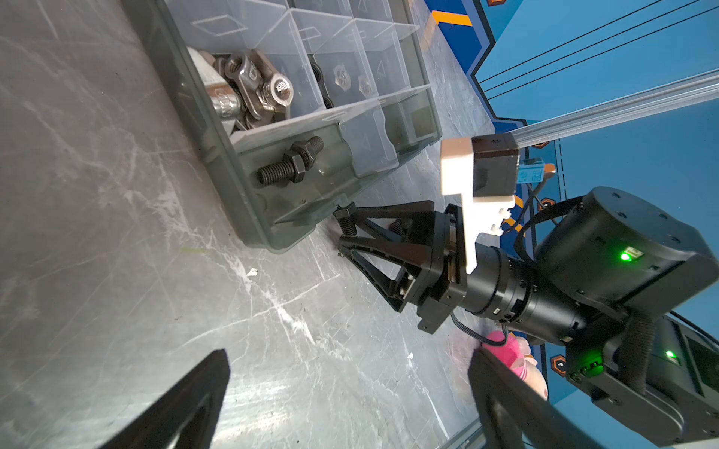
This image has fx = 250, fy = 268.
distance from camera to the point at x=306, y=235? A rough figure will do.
~17 cm

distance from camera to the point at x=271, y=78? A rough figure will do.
~18 cm

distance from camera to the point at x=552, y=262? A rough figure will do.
~19 cm

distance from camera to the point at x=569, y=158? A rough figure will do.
~72 cm

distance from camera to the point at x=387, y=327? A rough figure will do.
~30 cm

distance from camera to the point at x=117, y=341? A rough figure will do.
~13 cm

